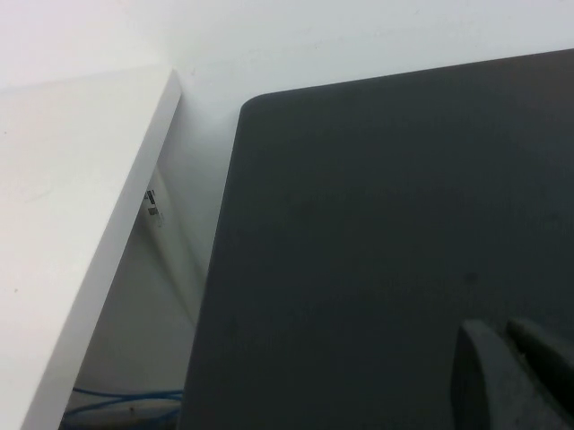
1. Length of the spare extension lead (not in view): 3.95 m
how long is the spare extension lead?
3.95 m
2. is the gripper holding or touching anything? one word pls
Nothing
3. The spot at x=92, y=54 and the spot at x=445, y=170: which one is nearer to the camera?
The nearer one is the spot at x=445, y=170.
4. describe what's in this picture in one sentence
A large dark flat surface with a rounded corner sits next to a white surface, with a pale wall behind, some blue cables in the gap and dark gripper fingers at the lower right.
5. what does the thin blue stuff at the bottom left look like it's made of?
Plastic-coated cable
6. Which is the more distant of the white shelf at x=72, y=223 and the spot at x=280, y=130?
The spot at x=280, y=130 is further.
7. By how much does the camera's distance to the spot at x=186, y=66 exceed its distance to the spot at x=464, y=144?
108mm.
8. Work out how far the spot at x=50, y=226 is from the white shelf at x=72, y=223.
Close to 18mm.
